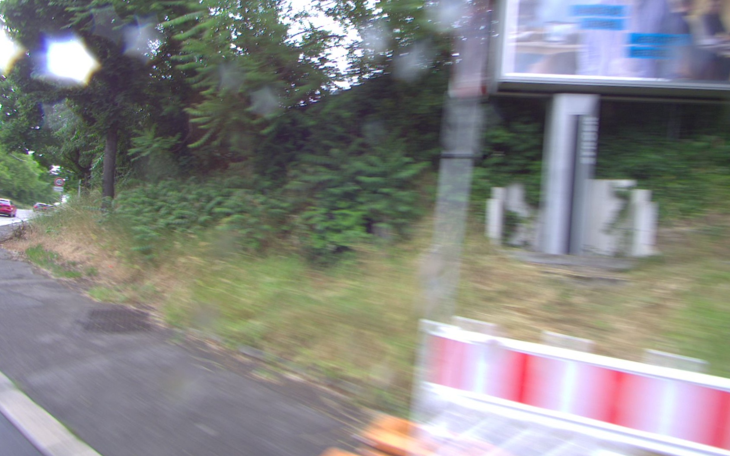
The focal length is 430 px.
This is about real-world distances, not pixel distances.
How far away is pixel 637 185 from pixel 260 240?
634 cm

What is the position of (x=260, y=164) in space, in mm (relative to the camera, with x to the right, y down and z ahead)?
(-2329, -1345, 9519)

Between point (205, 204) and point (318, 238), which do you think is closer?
point (318, 238)

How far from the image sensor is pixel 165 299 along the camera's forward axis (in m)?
6.72

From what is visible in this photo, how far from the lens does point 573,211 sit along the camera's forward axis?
658 centimetres

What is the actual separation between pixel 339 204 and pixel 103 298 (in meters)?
4.16

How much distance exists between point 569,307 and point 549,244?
1.53m

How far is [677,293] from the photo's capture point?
5.16m

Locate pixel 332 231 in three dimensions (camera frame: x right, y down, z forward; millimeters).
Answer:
(-591, 68, 7642)

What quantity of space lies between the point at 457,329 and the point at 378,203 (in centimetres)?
352

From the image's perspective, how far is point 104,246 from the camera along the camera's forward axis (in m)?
9.05

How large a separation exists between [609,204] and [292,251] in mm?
5476

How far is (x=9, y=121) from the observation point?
66.1 feet

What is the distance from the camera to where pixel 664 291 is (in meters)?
5.27

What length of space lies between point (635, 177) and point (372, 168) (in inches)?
178

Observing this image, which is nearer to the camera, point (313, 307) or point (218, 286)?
point (313, 307)

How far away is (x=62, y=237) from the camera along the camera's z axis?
36.7 feet

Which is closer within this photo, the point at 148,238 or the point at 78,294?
the point at 78,294

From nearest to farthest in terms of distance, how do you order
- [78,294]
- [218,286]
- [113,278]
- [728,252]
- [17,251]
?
1. [218,286]
2. [728,252]
3. [78,294]
4. [113,278]
5. [17,251]

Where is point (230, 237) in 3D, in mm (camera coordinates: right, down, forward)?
(-2496, 169, 7850)

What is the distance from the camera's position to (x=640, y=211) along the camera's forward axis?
6462mm

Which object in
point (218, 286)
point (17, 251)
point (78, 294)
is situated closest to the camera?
point (218, 286)

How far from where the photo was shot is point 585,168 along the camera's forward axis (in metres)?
6.66
